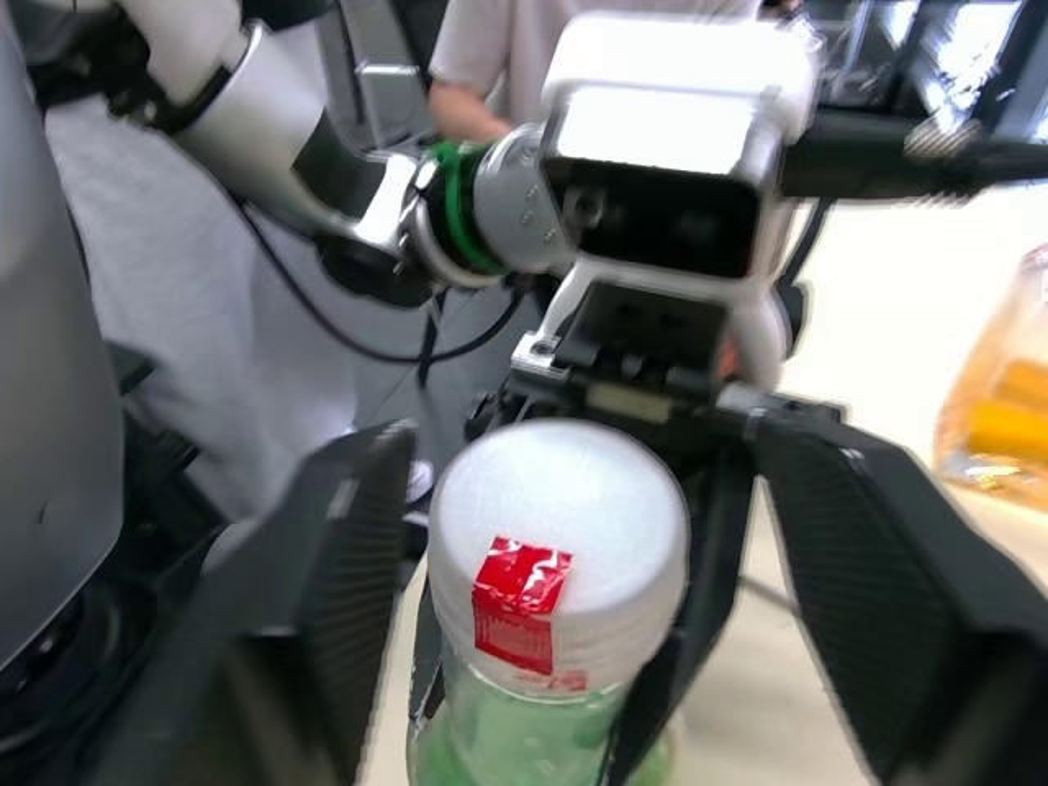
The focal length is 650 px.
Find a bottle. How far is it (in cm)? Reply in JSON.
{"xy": [559, 519], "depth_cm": 9.2}
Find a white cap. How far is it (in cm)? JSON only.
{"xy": [573, 487], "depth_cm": 9.8}
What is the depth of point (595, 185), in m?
0.110
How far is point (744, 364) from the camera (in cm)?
16.4
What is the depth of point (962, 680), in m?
0.062
